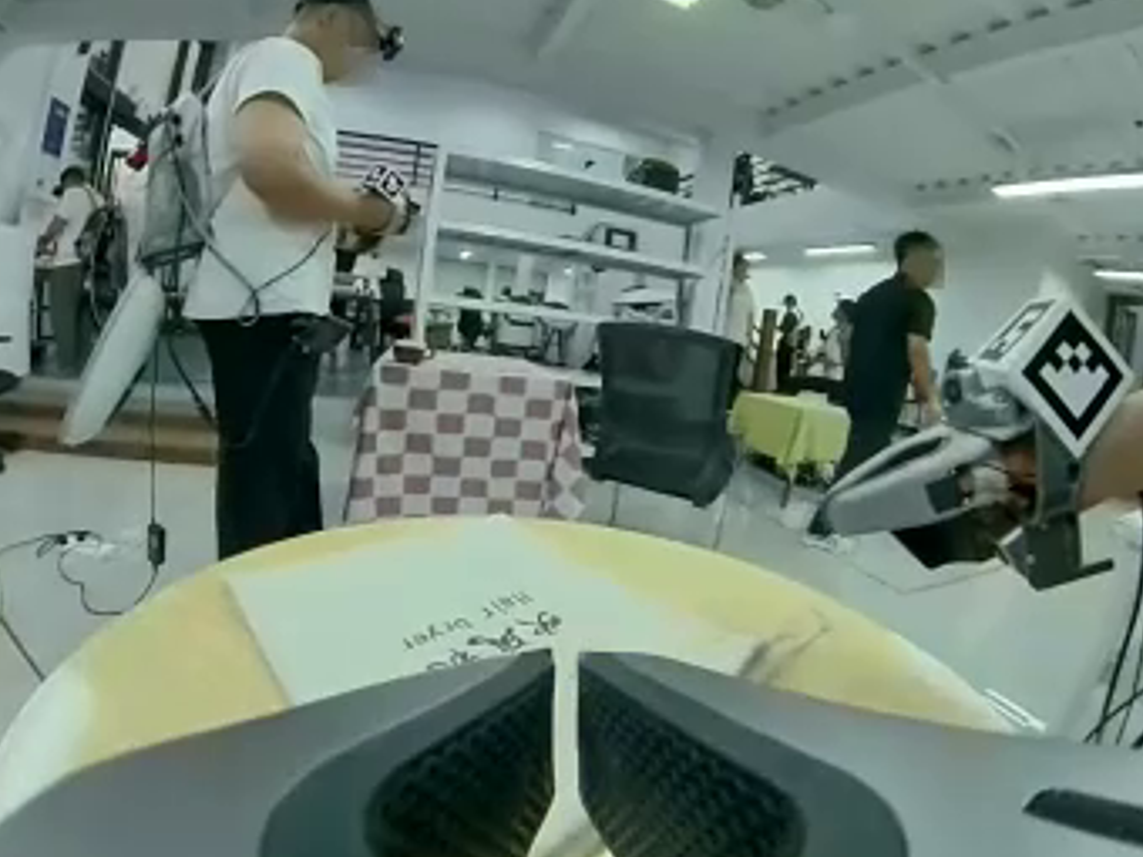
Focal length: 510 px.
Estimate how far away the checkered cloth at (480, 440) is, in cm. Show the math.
Actual span ≈ 67.8 cm
Edges: (361, 440), (579, 440)
Span in the image = 579 − 361 = 218 px
Depth = focal length × actual span ÷ span in the image = 510 × 67.8 ÷ 218 = 158.6 cm
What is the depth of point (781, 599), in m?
0.423
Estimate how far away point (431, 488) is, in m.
1.556
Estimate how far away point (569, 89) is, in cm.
379.4
